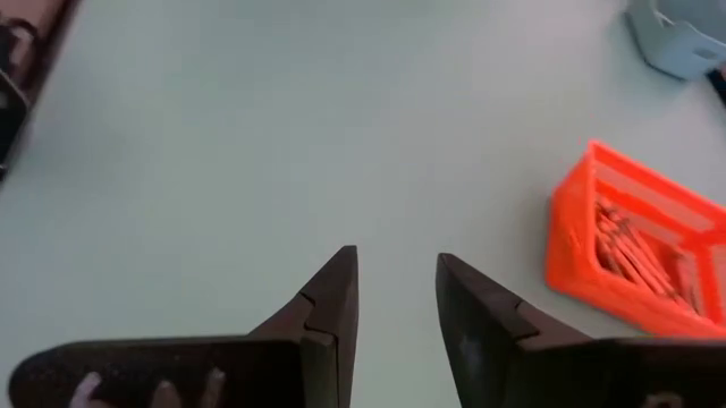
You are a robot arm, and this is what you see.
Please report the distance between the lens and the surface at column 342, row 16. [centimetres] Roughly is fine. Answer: 34 cm
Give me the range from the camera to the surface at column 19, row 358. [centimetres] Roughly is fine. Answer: 16 cm
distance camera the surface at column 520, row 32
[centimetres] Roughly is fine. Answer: 42 cm
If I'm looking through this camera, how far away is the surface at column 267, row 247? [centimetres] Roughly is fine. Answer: 22 cm
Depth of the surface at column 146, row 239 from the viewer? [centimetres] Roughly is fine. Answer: 20 cm
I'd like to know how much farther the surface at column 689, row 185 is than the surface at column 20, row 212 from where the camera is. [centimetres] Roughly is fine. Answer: 20 cm
